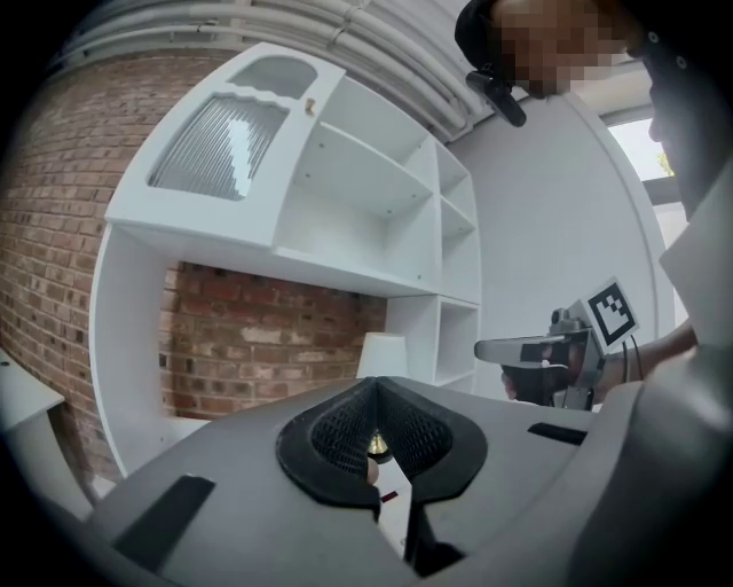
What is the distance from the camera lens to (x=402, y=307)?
0.580 meters

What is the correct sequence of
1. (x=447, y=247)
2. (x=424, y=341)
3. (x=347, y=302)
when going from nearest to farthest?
(x=424, y=341) < (x=347, y=302) < (x=447, y=247)

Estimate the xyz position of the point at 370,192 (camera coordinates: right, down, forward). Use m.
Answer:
(-0.002, -0.336, 0.525)

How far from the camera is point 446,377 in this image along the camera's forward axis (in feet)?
1.610

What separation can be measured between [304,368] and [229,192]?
1.756 ft

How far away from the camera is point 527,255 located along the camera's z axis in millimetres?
707

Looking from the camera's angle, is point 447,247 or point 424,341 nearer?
point 424,341

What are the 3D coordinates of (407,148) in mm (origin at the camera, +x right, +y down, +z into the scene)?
(155, -626, 613)

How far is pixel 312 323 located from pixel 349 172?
49.2 centimetres

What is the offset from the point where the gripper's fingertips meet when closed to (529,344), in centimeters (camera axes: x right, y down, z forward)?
(16.2, 0.1, 3.5)

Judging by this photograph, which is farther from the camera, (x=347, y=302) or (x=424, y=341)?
(x=347, y=302)

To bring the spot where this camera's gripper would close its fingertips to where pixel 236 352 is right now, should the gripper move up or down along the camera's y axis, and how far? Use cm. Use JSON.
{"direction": "down", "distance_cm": 12.3}

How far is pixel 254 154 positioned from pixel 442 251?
77.3cm

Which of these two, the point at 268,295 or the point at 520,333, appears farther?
the point at 520,333

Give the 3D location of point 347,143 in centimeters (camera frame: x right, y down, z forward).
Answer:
(-5.7, -36.6, 34.5)

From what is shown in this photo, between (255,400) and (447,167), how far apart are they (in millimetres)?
1201

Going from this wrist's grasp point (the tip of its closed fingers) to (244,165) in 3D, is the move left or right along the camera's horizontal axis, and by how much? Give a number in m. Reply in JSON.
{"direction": "left", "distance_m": 0.211}

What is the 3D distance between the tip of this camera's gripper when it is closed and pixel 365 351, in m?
0.367

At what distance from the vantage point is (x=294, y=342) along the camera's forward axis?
0.537 metres

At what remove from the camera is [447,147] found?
118.4 centimetres

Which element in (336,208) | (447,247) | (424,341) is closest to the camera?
(424,341)

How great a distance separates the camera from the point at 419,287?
1.376 ft

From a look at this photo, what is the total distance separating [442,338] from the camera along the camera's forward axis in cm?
71.6

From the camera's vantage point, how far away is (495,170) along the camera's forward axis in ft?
2.776

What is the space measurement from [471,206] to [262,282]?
0.892m

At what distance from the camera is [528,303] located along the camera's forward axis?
0.691 meters

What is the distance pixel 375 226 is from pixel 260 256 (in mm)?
485
